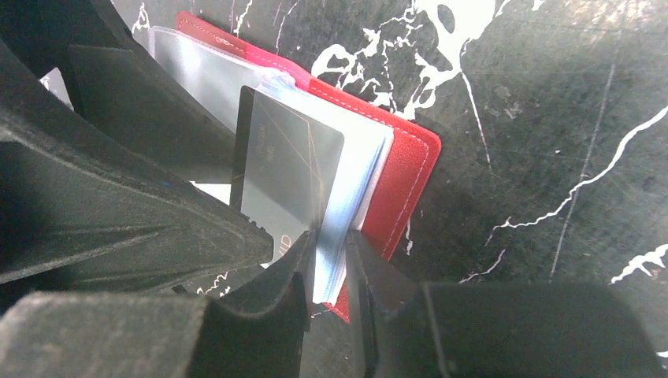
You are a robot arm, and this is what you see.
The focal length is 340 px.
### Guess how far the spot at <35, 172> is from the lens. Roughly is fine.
Somewhere near 9 centimetres.

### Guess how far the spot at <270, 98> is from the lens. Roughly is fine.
Somewhere near 14 centimetres.

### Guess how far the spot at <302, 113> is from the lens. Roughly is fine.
Somewhere near 14 centimetres.

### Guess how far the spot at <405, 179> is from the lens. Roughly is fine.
Somewhere near 13 centimetres.

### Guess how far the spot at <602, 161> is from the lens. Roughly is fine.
Somewhere near 10 centimetres.

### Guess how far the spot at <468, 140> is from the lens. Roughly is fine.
Somewhere near 12 centimetres.

